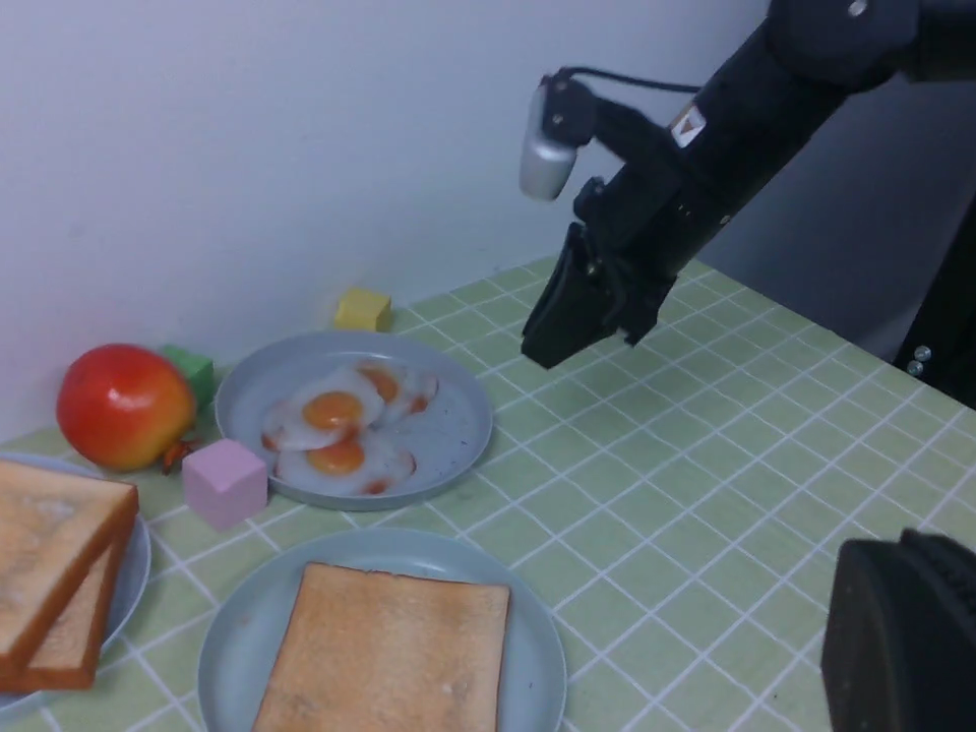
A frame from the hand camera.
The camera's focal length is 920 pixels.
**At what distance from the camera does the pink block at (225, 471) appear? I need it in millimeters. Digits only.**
552

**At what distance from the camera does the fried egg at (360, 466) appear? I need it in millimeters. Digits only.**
626

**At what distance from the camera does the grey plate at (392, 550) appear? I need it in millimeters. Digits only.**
563

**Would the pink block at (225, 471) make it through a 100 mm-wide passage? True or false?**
true

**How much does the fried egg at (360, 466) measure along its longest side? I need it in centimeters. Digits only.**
8.9

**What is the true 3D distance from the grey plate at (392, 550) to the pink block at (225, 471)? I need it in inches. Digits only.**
4.4

